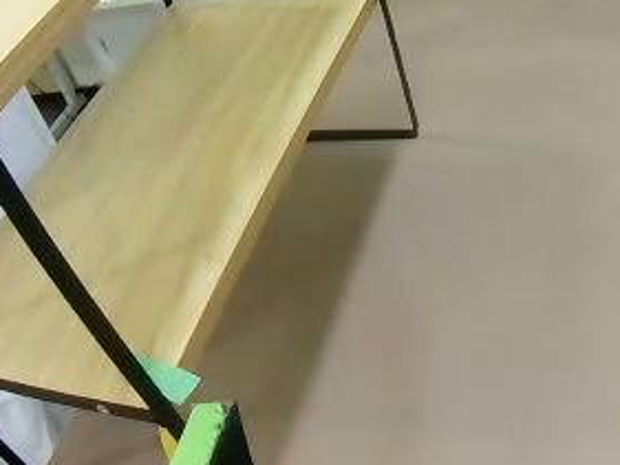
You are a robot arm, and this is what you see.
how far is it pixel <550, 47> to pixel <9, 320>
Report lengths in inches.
22.7 inches
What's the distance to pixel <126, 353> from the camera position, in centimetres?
35.2 centimetres
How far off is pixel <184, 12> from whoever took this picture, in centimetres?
68.5 centimetres
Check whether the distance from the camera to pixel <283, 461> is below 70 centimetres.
yes
